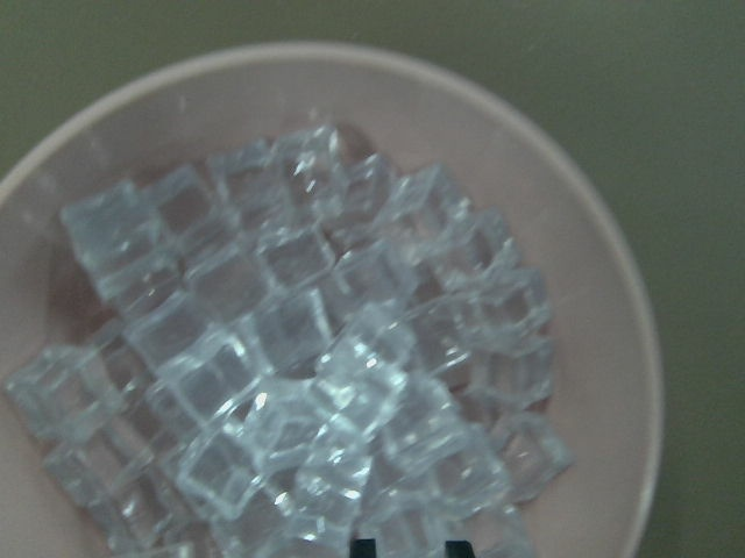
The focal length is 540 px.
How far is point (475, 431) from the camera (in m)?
0.179
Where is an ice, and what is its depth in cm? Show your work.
Pixel: (65, 395)
Edge pixels: (41, 353), (89, 435)
Size in pixels = sqrt((89 - 41)^2 + (435 - 353)^2) = 95 px
Physical size ≈ 2.9 cm
Distance = focal length * physical size / size in pixels = 540 * 2.9 / 95 = 16.5 cm
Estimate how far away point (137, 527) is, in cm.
17.7
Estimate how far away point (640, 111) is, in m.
0.251
